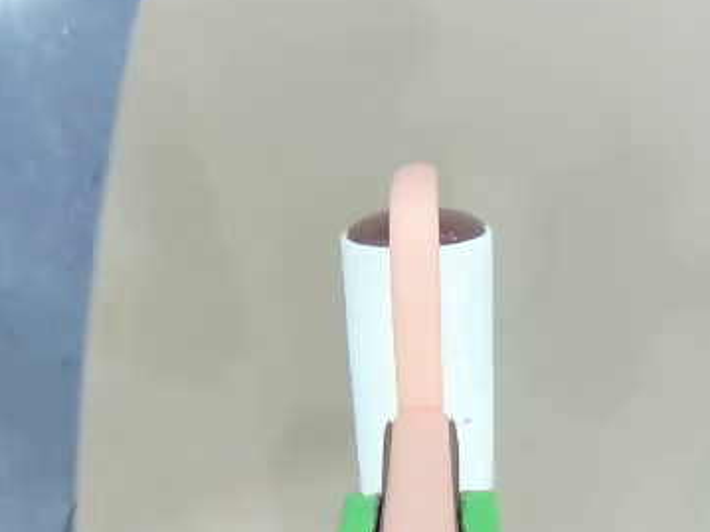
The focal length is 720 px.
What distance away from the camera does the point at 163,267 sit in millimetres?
320

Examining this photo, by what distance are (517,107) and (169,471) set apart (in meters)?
0.243

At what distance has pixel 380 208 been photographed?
0.335 meters

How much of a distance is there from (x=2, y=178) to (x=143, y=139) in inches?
30.27

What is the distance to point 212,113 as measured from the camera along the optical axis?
32.3 centimetres

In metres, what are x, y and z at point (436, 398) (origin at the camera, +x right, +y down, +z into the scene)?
(0.019, 0.031, 0.167)

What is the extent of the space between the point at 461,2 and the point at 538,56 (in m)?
0.047

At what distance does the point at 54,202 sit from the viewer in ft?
3.193

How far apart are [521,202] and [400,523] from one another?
0.242 meters

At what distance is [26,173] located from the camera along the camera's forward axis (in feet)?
3.172

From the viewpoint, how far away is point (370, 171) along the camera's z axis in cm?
33.4

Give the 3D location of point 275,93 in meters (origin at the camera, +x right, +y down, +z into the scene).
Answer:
(-0.037, -0.080, 0.328)

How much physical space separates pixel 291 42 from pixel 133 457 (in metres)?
0.207

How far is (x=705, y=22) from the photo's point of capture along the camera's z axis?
362 mm

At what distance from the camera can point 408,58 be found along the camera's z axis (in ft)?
1.105

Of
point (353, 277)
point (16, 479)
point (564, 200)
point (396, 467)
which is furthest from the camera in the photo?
point (16, 479)

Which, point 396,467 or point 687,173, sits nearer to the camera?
point 396,467

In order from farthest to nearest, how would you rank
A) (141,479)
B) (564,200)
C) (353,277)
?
1. (564,200)
2. (141,479)
3. (353,277)

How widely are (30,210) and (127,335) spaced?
2.474 ft

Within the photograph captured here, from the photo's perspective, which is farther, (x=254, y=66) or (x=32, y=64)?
(x=32, y=64)

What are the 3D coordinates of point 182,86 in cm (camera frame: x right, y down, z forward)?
(-8.0, -8.4, 32.1)

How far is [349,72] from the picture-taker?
33.2 cm
